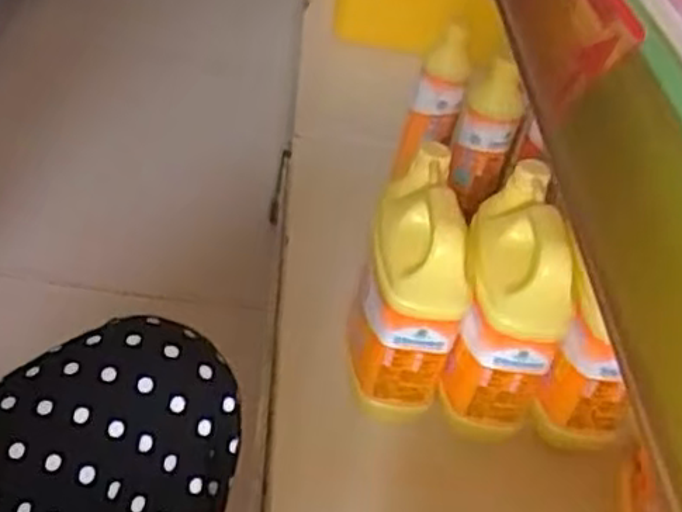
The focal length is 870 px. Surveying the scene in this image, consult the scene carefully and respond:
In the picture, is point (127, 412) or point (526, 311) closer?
point (127, 412)

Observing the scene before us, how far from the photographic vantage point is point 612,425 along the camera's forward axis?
2.576 feet

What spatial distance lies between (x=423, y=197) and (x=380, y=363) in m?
0.145

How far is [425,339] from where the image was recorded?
717mm

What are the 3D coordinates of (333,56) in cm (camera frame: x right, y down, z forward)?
(-1.7, -32.9, 143.4)

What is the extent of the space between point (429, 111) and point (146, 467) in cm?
62.1

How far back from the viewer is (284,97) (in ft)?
5.170

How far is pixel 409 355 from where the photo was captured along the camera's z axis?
2.386 feet

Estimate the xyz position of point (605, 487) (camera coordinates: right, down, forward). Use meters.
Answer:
(0.223, 0.199, 0.805)

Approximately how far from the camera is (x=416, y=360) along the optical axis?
734mm

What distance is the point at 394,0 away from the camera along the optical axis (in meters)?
1.421

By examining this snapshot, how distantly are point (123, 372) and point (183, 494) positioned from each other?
69 mm

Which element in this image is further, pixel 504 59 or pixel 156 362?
pixel 504 59

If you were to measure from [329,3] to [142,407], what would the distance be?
3.872ft

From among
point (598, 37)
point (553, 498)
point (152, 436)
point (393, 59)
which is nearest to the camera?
point (598, 37)

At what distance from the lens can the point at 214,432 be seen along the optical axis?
17.74 inches

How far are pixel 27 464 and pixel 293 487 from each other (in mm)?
445

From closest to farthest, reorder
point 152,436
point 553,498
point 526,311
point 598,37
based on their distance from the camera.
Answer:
1. point 598,37
2. point 152,436
3. point 526,311
4. point 553,498

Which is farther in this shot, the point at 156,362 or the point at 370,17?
the point at 370,17

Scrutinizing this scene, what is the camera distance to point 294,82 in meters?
1.583

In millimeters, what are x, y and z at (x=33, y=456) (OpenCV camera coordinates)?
(-151, 98, 409)

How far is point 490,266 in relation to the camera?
72.8cm

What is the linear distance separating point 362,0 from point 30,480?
1180 mm
